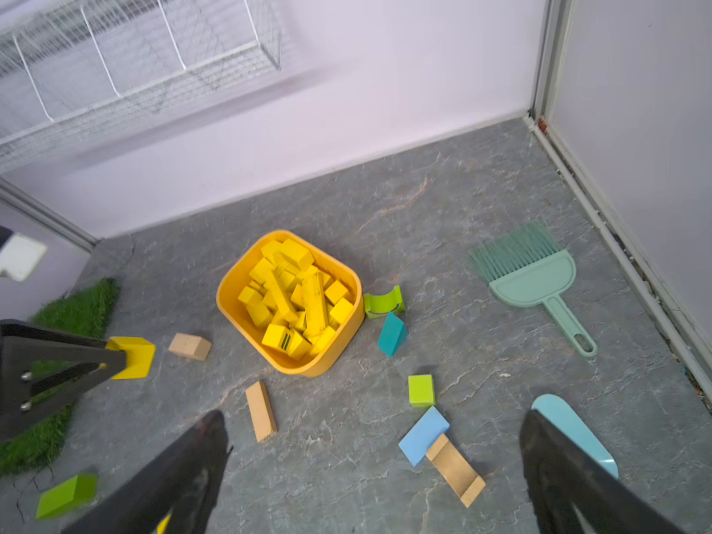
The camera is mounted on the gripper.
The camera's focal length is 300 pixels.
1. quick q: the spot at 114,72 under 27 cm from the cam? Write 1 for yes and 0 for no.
0
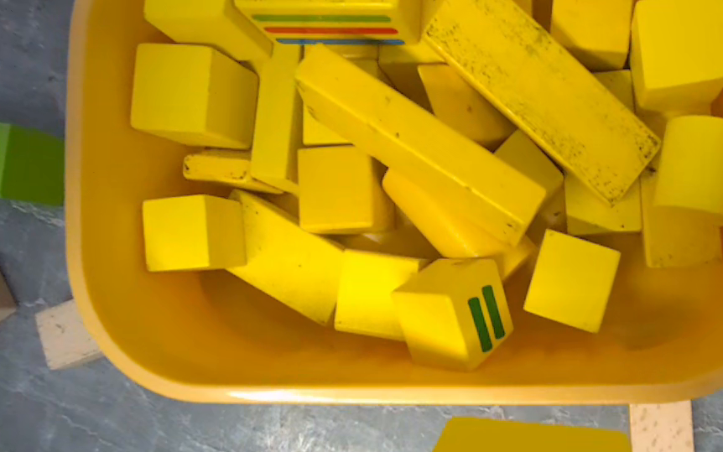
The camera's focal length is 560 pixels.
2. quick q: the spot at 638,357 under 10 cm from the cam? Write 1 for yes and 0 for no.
0
